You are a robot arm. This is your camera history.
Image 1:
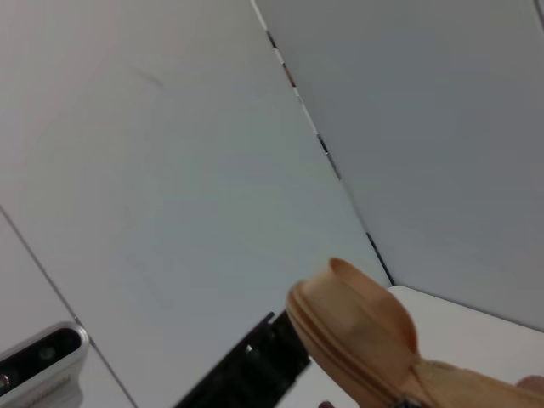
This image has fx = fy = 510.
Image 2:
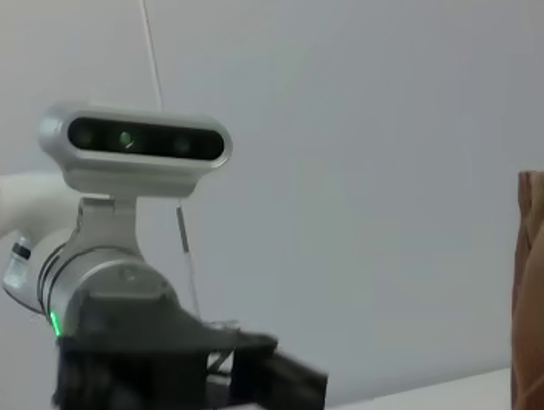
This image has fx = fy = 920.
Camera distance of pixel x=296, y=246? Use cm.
87.7

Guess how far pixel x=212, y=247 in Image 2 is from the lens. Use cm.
86.4

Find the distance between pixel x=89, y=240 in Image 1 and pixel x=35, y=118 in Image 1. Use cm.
16.2

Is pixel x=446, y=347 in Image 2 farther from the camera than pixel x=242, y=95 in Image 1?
yep

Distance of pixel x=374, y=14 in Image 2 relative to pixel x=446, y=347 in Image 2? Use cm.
32.9

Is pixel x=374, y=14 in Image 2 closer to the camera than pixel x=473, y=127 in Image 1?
nope

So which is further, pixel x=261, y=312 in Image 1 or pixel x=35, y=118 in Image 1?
pixel x=261, y=312 in Image 1

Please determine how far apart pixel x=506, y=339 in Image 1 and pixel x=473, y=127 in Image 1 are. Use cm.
23.7

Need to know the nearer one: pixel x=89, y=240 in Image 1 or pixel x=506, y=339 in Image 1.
pixel x=506, y=339 in Image 1

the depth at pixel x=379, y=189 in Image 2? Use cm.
88.8

